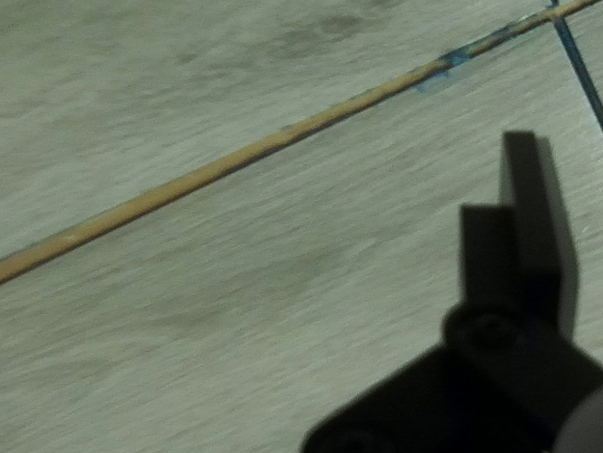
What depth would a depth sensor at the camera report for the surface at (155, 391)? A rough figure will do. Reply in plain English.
The range from the camera to the surface at (155, 391) is 13 inches.
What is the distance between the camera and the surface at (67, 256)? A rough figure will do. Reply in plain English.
Relative to the camera, the surface at (67, 256) sits at a depth of 12 inches.
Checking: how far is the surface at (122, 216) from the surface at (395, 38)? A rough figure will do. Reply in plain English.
The distance of the surface at (122, 216) from the surface at (395, 38) is about 4 inches.
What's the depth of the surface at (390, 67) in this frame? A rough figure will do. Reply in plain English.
The estimated depth of the surface at (390, 67) from the camera is 10 inches.
